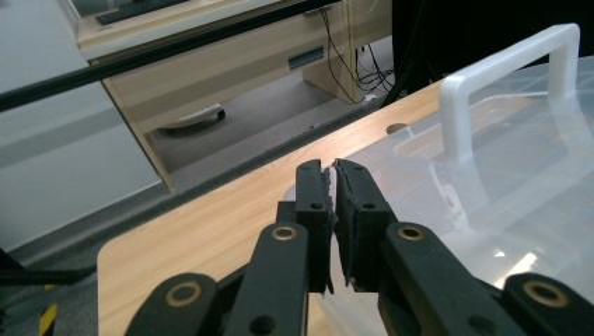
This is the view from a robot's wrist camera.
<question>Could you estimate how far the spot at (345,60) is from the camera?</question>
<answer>Around 1.66 m.</answer>
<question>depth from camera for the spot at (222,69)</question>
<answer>About 1.35 m.</answer>
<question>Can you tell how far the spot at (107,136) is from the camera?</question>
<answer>1.16 m, roughly.</answer>
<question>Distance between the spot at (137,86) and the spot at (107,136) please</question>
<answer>About 0.23 m apart.</answer>
